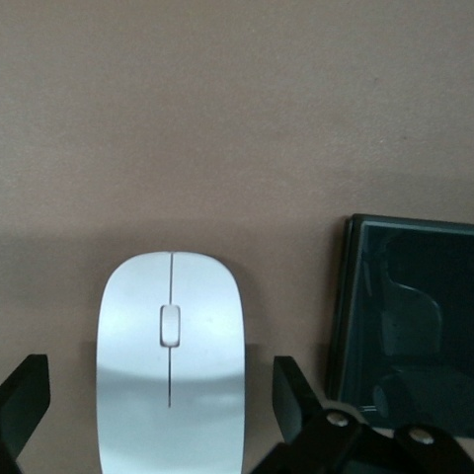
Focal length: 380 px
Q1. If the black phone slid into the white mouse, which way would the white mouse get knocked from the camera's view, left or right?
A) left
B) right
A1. A

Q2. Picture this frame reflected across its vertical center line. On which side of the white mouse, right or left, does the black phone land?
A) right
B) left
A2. B

